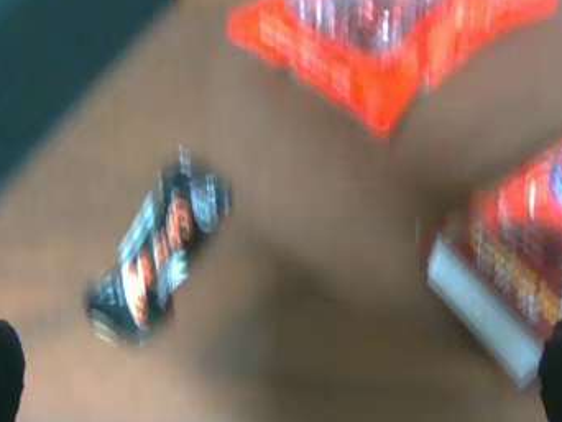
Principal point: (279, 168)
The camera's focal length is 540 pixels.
Q: In cm, how far is the dark wrapper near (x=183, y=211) from the fingertips along x, y and z, given camera axes x forward, y right, z down? Positive values mean it lies in that axis's positive direction from the fingertips.
A: (13.7, -4.1, -1.6)
